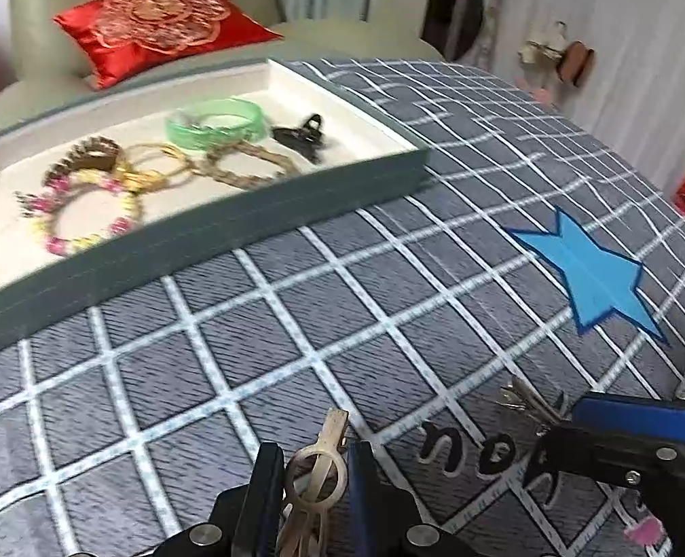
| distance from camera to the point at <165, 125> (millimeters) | 273 |
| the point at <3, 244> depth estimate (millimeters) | 191 |
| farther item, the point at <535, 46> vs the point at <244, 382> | point at <535, 46> |
